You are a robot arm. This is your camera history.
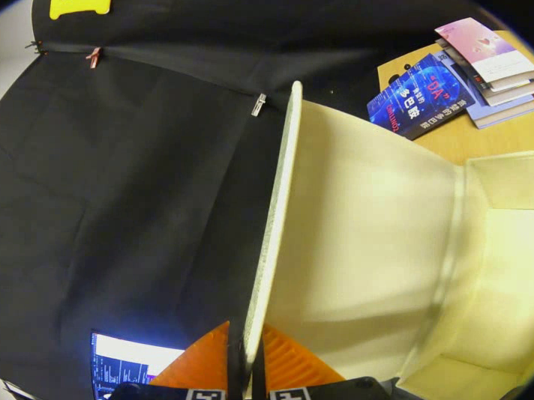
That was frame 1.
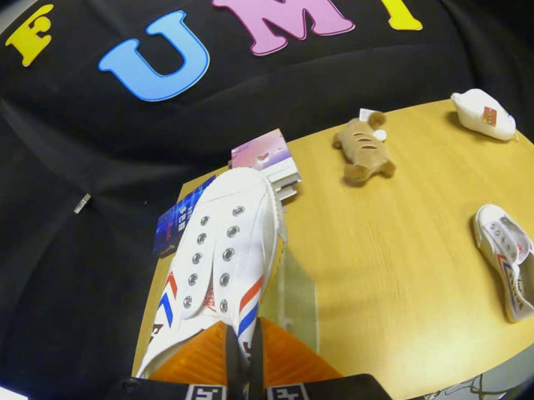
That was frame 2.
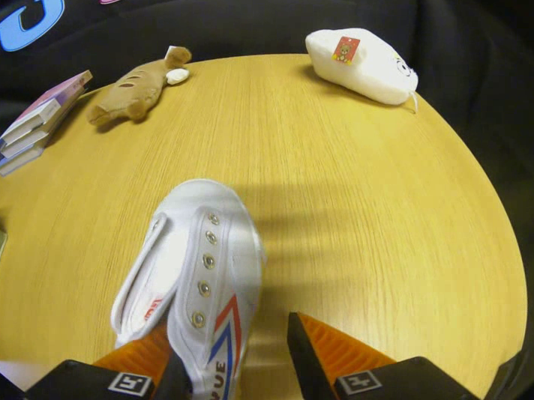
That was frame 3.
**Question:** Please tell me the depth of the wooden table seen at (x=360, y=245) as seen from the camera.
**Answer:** About 185 mm.

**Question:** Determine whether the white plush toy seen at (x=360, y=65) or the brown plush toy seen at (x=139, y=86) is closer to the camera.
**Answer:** The closer one is the white plush toy.

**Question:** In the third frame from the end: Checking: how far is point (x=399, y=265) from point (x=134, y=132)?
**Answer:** Somewhere around 774 mm.

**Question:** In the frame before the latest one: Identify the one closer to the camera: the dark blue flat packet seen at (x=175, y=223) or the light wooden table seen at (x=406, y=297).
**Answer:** The light wooden table.

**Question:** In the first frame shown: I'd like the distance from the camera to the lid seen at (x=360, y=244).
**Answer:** 159 mm or so.

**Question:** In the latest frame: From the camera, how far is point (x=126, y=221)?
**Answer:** Point (x=126, y=221) sits about 220 mm away.

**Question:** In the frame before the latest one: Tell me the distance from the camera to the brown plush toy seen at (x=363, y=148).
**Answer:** Approximately 521 mm.

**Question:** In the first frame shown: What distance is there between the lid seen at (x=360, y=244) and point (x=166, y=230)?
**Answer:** They're about 630 mm apart.

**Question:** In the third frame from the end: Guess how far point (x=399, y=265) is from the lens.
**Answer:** I'd estimate 168 mm.

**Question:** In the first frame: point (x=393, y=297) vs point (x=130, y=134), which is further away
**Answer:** Point (x=130, y=134), I'd say.

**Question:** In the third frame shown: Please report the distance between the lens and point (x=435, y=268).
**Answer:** Somewhere near 164 mm.

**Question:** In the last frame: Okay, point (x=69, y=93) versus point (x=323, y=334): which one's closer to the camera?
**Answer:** I'd say point (x=323, y=334).

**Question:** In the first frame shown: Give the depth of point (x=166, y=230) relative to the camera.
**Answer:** Roughly 672 mm from the viewpoint.

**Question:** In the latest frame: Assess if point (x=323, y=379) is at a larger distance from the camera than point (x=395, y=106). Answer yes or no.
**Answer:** No.

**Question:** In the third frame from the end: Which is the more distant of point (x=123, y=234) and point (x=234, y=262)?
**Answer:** I think point (x=234, y=262).

